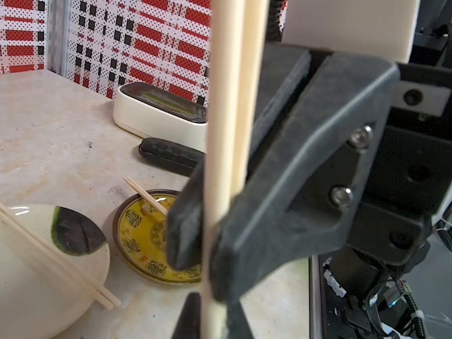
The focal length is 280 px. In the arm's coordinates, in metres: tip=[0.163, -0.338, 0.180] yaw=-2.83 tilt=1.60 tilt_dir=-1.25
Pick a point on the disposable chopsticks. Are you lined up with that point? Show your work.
Disposable chopsticks: at (232, 34)
Going straight down, the gripper lands at: (210, 306)
Error right in the picture ~ -0.022 m, ignoring height (the point only appears right of the landing spot because of the viewpoint)
Error up in the picture ~ -0.015 m, ignoring height (the point only appears above the landing spot because of the viewpoint)
Picture right, in the arm's axes = (cos(yaw), sin(yaw)) = (cos(-2.83), sin(-2.83)) = (-0.952, -0.307)
Picture up, in the arm's axes = (-sin(yaw), cos(yaw)) = (0.307, -0.952)
Move = error right * picture right + error up * picture up = -0.022 * (-0.952, -0.307) + (-0.015) * (0.307, -0.952) = (0.016, 0.021) m
Target = tip + move = (0.163, -0.338) + (0.016, 0.021) = (0.179, -0.317) m
Length of the move = sqrt(0.016**2 + 0.021**2) = 0.026 m
Lined up (within 0.02 m)? 0.026 >= 0.02, so no
